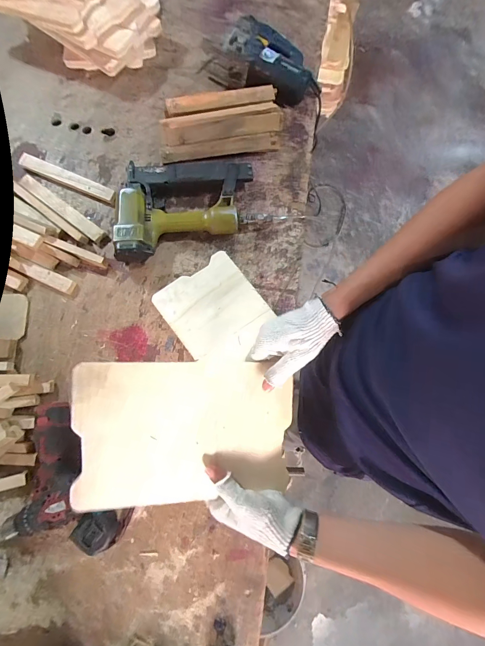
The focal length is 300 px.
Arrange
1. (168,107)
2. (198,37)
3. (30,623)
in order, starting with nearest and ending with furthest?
1. (30,623)
2. (168,107)
3. (198,37)

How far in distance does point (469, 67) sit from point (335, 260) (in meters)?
1.30

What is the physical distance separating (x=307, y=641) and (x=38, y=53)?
2.00m

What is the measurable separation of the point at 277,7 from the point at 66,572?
1345mm

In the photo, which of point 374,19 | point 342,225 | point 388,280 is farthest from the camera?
point 374,19

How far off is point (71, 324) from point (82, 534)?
0.36 m

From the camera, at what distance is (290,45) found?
0.74 metres

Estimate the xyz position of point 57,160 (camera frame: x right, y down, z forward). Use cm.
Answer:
(-42.1, -37.0, 67.0)

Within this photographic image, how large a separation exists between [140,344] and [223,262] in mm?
239

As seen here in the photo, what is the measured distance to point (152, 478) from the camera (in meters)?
0.39

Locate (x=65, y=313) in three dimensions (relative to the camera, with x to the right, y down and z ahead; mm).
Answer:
(-356, -19, 595)

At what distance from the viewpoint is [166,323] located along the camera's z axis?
605mm

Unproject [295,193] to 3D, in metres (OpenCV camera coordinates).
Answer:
(0.122, -0.297, 0.678)

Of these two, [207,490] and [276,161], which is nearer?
[207,490]

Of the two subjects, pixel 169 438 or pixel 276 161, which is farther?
pixel 276 161

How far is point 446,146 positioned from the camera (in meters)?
1.53

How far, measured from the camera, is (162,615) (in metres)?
0.50

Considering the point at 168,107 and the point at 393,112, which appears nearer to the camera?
the point at 168,107

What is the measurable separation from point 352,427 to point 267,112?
67.8 cm

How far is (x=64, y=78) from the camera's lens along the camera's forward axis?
0.71 m

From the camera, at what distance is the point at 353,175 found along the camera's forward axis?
151.3 cm

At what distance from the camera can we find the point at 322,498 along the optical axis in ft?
3.90

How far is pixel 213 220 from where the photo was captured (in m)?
0.61
